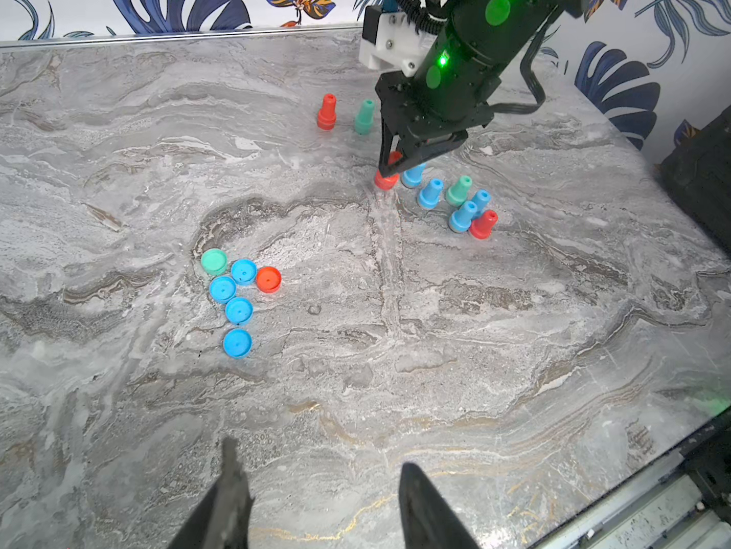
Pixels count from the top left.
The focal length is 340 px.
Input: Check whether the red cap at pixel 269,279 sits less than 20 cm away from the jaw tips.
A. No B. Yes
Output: A
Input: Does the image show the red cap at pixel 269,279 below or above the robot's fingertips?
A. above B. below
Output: A
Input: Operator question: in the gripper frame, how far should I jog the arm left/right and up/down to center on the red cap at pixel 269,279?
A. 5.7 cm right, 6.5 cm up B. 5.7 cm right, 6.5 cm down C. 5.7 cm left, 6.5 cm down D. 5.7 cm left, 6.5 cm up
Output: C
